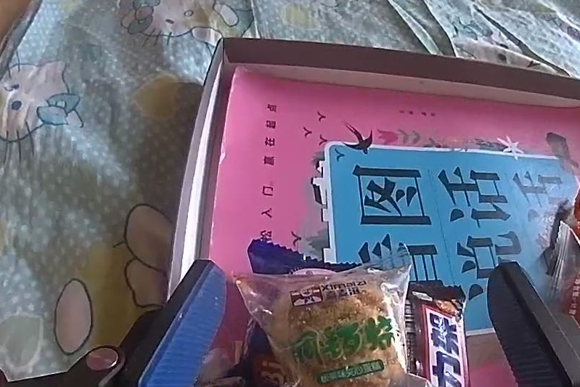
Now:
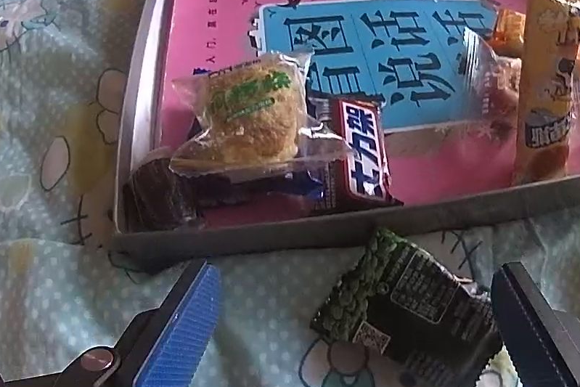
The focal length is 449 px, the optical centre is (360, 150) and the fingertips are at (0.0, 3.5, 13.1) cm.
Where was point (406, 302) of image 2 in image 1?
out of view
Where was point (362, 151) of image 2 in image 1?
[447, 378]
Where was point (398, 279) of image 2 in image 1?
out of view
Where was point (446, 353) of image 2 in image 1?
out of view
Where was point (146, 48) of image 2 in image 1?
[192, 189]
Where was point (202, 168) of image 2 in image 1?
out of view
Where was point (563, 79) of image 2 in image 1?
out of view
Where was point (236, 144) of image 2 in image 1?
out of view
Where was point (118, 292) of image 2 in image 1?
out of view
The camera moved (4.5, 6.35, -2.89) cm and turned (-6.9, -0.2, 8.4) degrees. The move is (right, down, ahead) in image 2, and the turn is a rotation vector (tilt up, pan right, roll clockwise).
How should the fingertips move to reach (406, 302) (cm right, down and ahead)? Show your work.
In image 1: out of view, so can't triangulate
Estimated depth ~ 15.7 cm
Right of the camera ~ 1.7 cm
Down from the camera ~ 5.6 cm
Offset = (right, down, depth) - fingertips = (1.7, 5.6, 15.7) - (0.0, 3.5, 13.1) = (1.7, 2.1, 2.6) cm
If I closed now, would that point be between the fingertips? no
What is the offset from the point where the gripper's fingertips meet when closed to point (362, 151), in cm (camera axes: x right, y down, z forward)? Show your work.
In image 1: (447, 378)
Lens distortion: too large to triangulate
Estimated depth ~ 19.7 cm
Right of the camera = (x - centre x) * depth / focal length = (362 - 360) * 19.7 / 449 = 0.1 cm
Down from the camera = (y - centre y) * depth / focal length = (151 - 150) * 19.7 / 449 = 0.0 cm
Offset = (right, down, depth) - fingertips = (0.1, 0.0, 19.7) - (0.0, 3.5, 13.1) = (0.1, -3.5, 6.6) cm
If I closed now, would that point be between the fingertips? no
